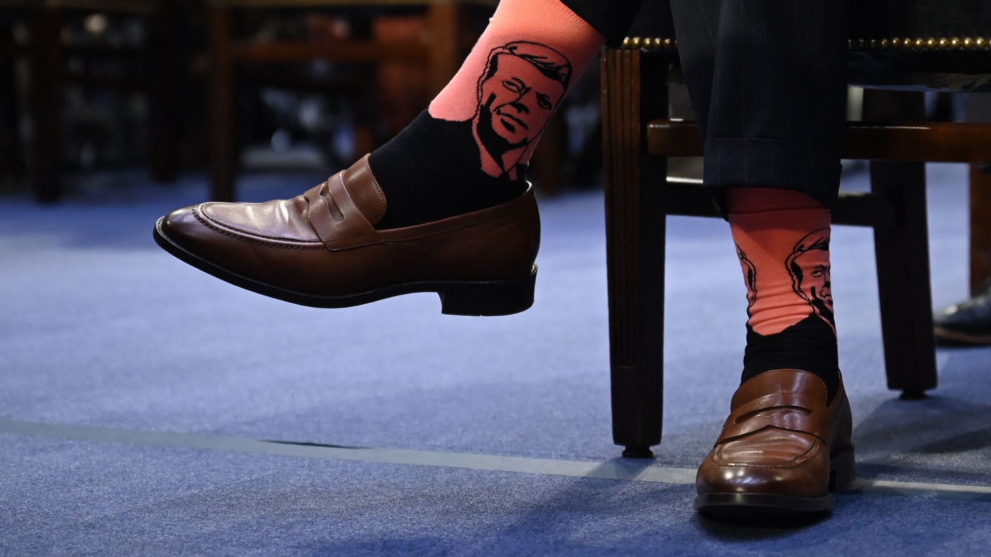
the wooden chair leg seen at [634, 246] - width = 5 cm
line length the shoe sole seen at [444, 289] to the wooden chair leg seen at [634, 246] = 20 cm
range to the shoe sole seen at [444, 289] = 145 cm
